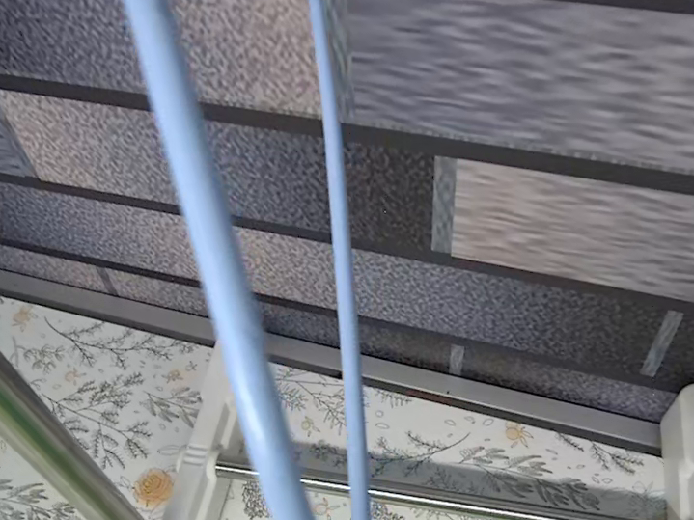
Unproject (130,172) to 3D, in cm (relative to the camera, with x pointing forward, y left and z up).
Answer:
(53.9, 17.1, 6.0)

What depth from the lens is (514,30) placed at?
36.8 centimetres

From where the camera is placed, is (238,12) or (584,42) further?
(238,12)

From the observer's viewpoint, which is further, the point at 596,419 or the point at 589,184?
the point at 596,419

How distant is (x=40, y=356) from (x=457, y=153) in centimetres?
42.2

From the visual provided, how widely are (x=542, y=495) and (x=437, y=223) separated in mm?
207

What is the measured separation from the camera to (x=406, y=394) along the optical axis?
0.553 meters

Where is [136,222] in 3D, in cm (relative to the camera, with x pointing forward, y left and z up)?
(58.0, 18.1, 2.6)

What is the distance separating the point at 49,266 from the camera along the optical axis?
66.6 cm

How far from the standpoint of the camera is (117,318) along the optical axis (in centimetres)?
62.6

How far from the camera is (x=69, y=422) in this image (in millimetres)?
553

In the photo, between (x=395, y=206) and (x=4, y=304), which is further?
(x=4, y=304)

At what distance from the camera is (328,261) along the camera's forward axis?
1.756 feet

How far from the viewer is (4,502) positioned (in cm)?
50.9

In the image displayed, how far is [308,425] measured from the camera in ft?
1.738

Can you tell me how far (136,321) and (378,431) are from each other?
0.260m

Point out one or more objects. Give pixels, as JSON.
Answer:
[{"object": "hanger", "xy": [229, 301]}]

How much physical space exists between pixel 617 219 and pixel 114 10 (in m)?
0.339
